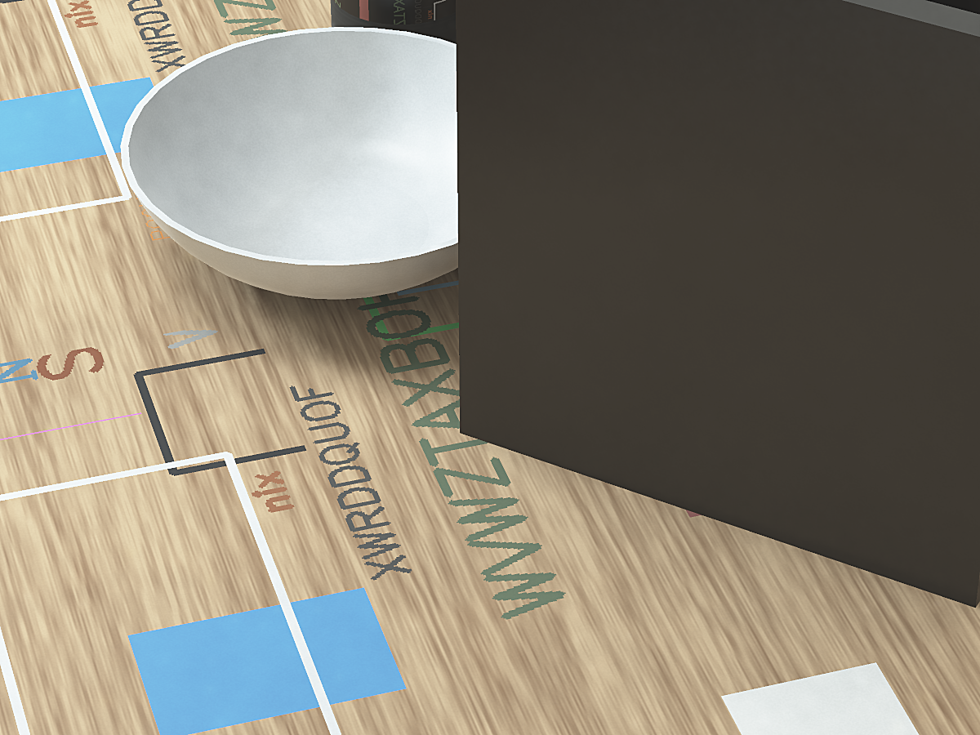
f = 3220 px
Of the spot at pixel (882, 106) and the bowl at (307, 160), the camera is farther from the bowl at (307, 160).
The depth of the spot at pixel (949, 376) is 104.3 cm.
The camera is separated from the spot at pixel (877, 118) by 100.1 cm.
